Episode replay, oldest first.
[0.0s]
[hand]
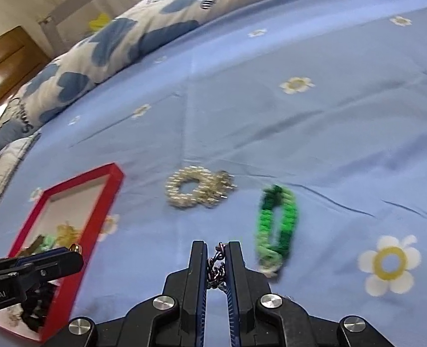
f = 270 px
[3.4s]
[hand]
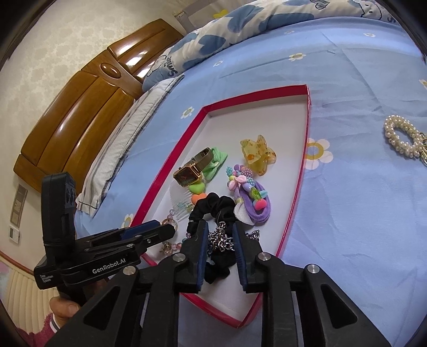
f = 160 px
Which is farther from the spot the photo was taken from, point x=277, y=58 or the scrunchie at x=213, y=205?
point x=277, y=58
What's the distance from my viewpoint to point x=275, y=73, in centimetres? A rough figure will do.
28 cm
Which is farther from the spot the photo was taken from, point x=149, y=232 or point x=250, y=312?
point x=149, y=232
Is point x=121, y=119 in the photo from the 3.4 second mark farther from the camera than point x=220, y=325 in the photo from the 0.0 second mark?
yes
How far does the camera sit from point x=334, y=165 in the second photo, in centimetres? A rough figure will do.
13 cm
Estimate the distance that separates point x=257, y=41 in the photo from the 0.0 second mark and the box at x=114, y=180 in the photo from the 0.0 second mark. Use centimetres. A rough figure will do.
44 cm
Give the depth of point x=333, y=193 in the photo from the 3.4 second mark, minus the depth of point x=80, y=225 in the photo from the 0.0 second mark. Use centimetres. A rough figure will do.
-25 cm
